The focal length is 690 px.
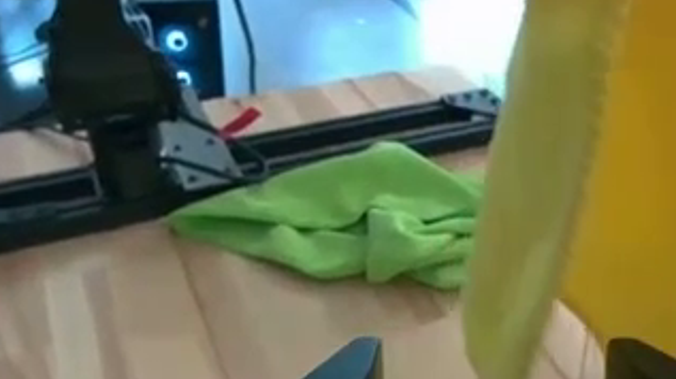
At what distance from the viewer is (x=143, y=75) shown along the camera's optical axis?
542 mm

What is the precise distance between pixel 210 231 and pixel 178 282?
5.9 cm

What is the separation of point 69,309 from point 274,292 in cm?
14.5

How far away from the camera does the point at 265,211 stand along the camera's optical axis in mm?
598

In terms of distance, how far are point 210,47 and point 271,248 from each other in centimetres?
163.8

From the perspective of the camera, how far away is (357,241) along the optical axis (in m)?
0.57

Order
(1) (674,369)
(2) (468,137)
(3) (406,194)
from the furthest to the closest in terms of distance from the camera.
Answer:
(2) (468,137) > (3) (406,194) > (1) (674,369)

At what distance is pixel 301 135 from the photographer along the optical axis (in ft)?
2.31

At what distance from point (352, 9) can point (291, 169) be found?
2.78m

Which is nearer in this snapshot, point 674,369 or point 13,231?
point 674,369

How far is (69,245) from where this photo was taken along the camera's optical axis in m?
0.59

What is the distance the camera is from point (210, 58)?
2133 mm

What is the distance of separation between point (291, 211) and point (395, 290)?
0.12m

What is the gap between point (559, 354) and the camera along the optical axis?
48.8 centimetres

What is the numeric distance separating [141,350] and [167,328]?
0.02 m

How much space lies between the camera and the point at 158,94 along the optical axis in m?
0.56

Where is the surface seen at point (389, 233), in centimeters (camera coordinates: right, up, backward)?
(4.1, -3.4, -53.5)

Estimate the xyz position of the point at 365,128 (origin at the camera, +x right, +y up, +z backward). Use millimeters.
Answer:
(31, 61, -722)

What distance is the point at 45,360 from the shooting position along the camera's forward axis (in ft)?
1.61

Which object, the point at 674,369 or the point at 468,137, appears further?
the point at 468,137

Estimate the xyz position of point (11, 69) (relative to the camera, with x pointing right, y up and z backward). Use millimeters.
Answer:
(-987, 362, -2345)

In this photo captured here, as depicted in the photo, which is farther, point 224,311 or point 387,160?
point 387,160

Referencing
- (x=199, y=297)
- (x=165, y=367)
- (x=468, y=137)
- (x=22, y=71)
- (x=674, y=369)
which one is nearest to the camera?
(x=674, y=369)
